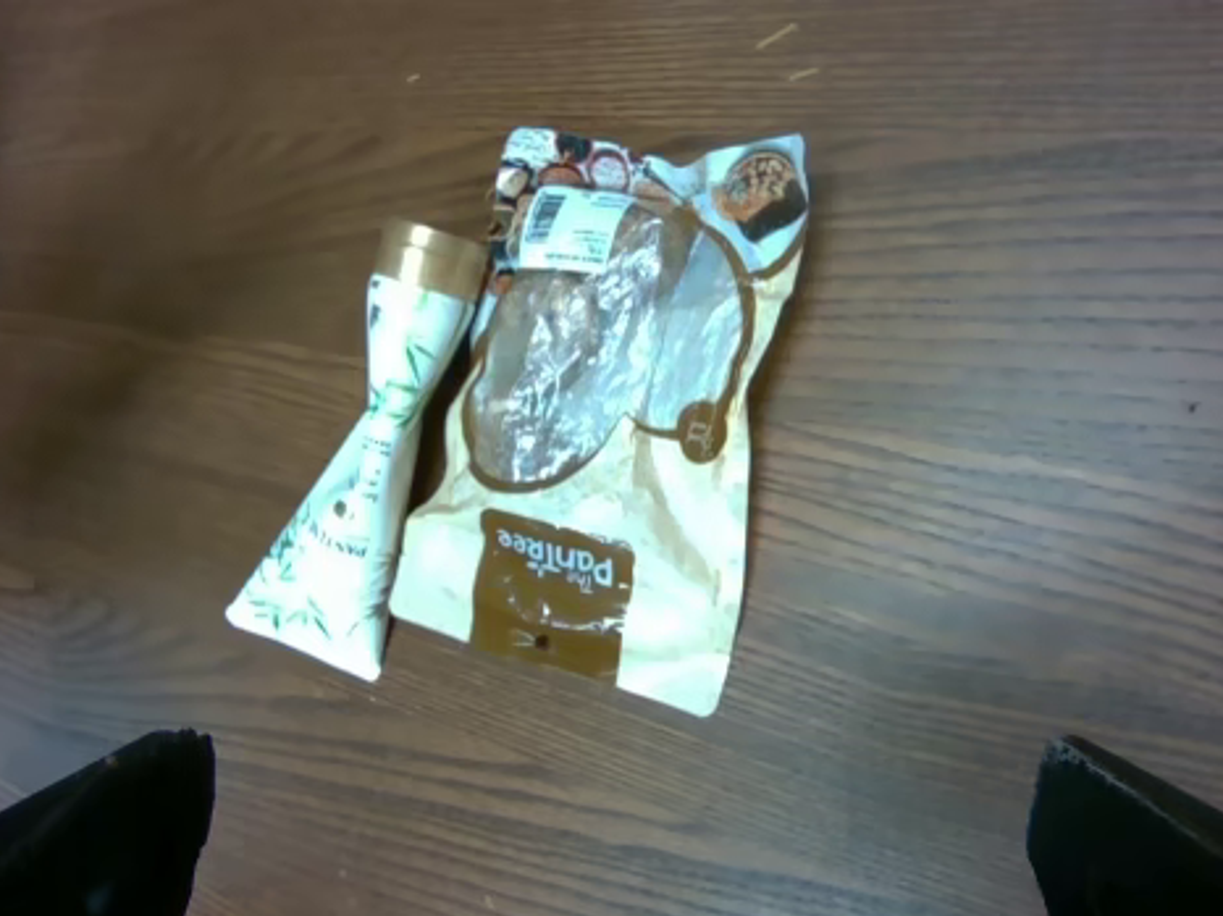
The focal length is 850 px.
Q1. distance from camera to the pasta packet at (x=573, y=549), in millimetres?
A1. It's about 350 mm away.

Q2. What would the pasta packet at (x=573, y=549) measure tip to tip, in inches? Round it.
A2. It measures roughly 9 in.

